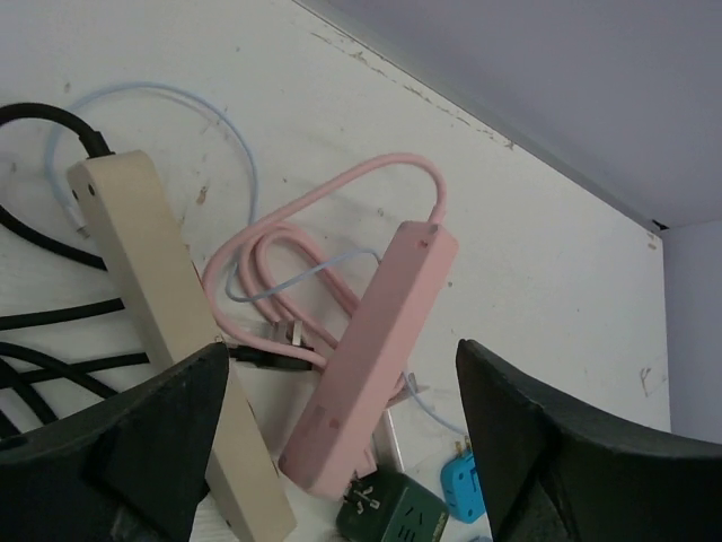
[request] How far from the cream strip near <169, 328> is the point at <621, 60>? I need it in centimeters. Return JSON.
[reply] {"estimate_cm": 49.5}
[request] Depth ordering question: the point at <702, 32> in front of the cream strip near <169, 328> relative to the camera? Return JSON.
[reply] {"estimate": false}
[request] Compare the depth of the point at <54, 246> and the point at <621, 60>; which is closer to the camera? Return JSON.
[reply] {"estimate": "point at <54, 246>"}
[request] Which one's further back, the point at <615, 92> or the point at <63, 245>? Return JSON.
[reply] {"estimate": "point at <615, 92>"}
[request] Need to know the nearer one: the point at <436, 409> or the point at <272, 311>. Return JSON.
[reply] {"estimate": "point at <272, 311>"}
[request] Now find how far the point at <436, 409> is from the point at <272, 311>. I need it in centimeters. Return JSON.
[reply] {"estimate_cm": 19.2}
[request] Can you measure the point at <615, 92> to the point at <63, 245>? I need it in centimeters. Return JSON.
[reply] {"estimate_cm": 55.3}
